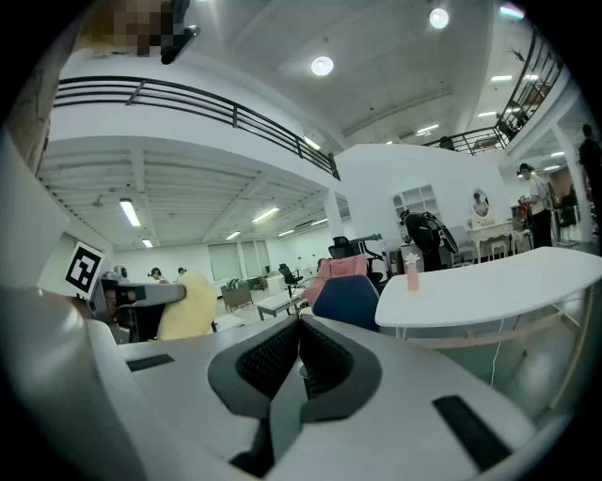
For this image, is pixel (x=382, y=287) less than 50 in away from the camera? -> nope
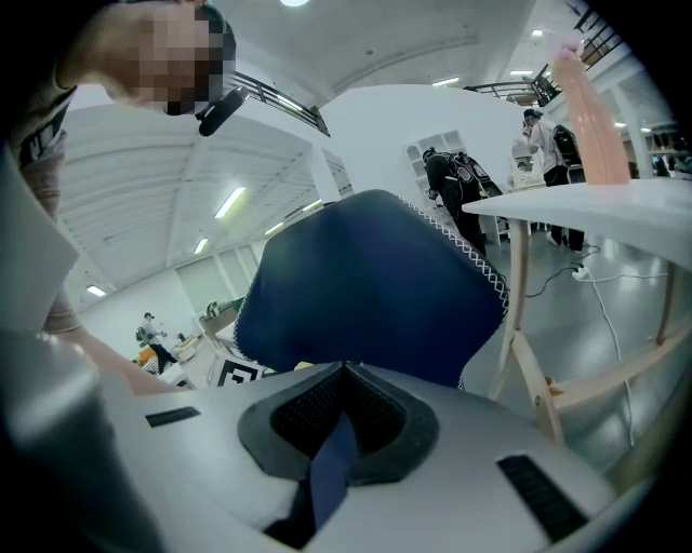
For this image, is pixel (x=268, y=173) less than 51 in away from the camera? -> nope
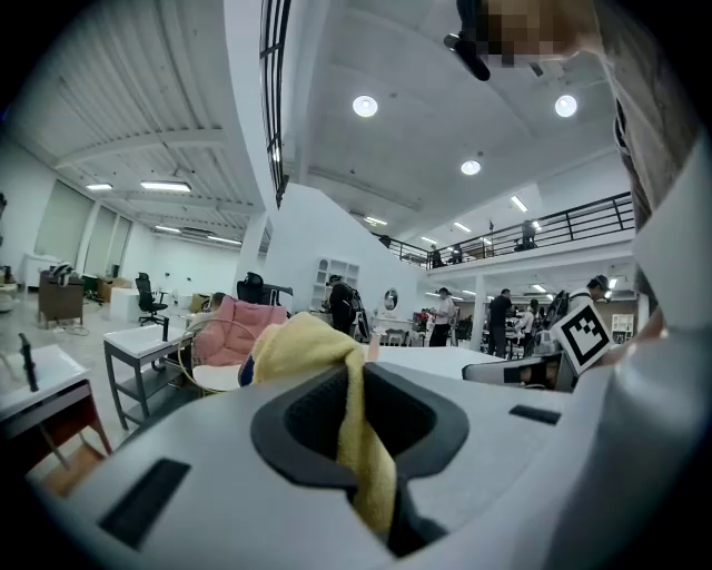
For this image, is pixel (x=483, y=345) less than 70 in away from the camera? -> nope
